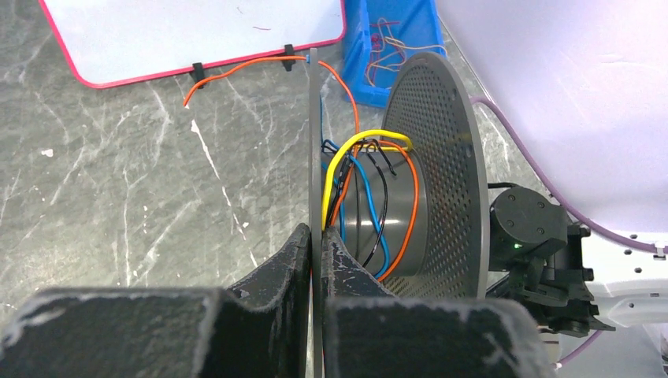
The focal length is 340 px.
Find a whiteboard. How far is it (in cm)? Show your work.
Location: (131, 41)
Edge pixels: (60, 44), (324, 44)
Size in pixels = 324 - 60 = 264 px
Actual size ~ 37.6 cm
Depth = focal length * actual size / size in pixels = 340 * 37.6 / 264 = 48.4 cm
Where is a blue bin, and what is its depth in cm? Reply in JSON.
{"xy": [411, 15], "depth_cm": 66.7}
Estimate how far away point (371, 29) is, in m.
0.682
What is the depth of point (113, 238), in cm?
41.6
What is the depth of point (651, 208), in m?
0.612
